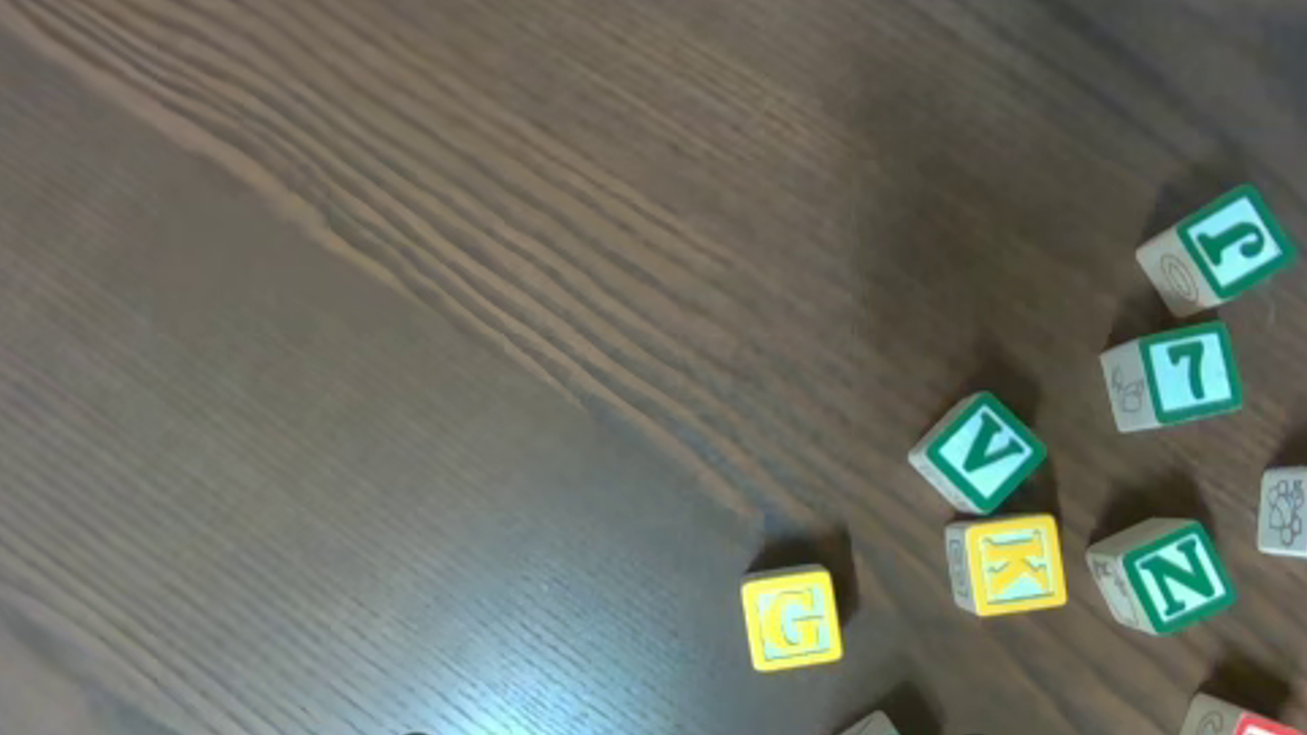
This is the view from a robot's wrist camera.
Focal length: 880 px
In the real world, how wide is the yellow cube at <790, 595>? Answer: roughly 3.1 centimeters
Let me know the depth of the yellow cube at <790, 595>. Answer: roughly 29.4 centimeters
